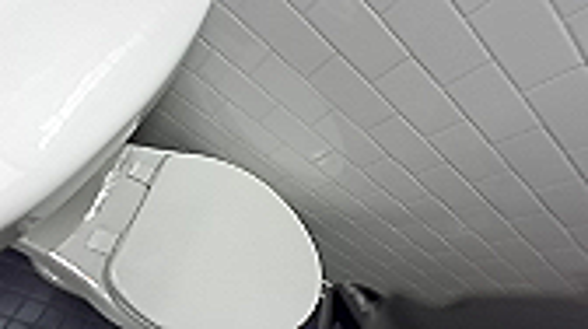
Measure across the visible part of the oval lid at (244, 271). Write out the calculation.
True size ≈ 40.9 cm
Opposite edges: (137, 213), (309, 307)
Apparent size = √((309 - 137)² + (307 - 213)²) = 196 px
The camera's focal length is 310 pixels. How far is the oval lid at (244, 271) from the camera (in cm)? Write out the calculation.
Distance from the camera = focal length · true size / apparent size = 310 · 40.9 / 196 = 64.7 cm
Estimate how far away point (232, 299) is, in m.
0.594
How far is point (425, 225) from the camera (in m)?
0.794
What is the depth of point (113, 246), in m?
0.524
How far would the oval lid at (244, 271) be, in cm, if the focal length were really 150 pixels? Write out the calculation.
Distance from the camera = focal length · true size / apparent size = 150 · 40.9 / 196 = 31.3 cm
